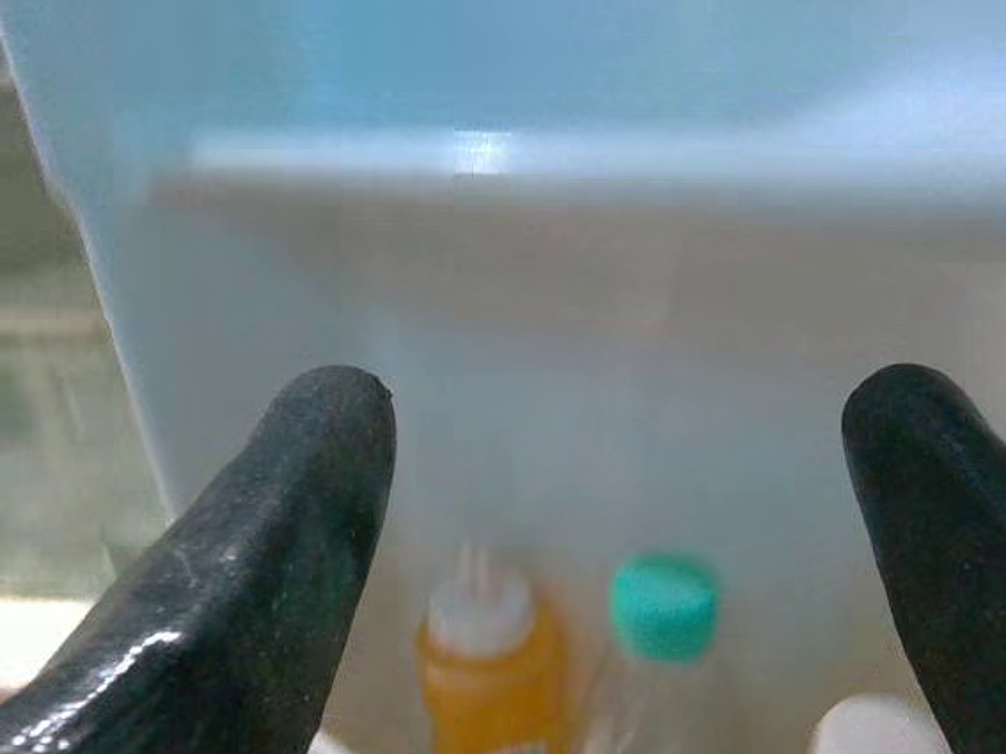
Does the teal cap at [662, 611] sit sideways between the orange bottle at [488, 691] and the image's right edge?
Yes
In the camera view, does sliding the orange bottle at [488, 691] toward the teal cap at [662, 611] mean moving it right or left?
Right
